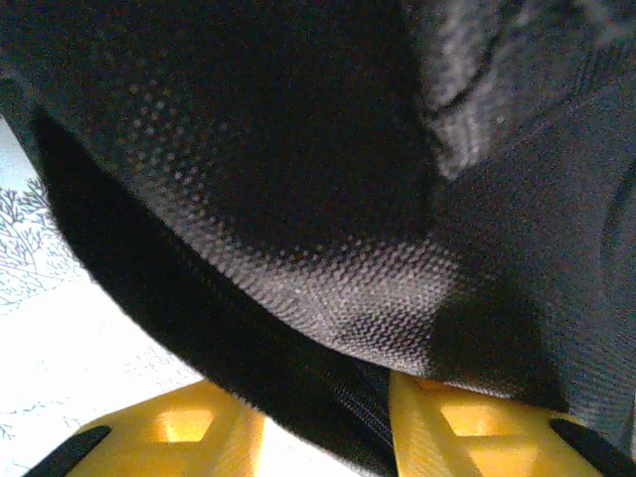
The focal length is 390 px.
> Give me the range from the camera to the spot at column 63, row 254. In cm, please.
The spot at column 63, row 254 sits about 14 centimetres away.
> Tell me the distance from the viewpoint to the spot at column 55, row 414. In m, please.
0.16 metres, roughly.
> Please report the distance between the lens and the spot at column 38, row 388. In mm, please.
It's about 152 millimetres away.
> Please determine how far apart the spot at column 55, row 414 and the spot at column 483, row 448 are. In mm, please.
Approximately 172 millimetres.
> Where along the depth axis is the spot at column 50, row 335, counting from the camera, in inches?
Somewhere near 6 inches.
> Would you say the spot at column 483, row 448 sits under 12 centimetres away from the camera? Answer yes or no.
yes
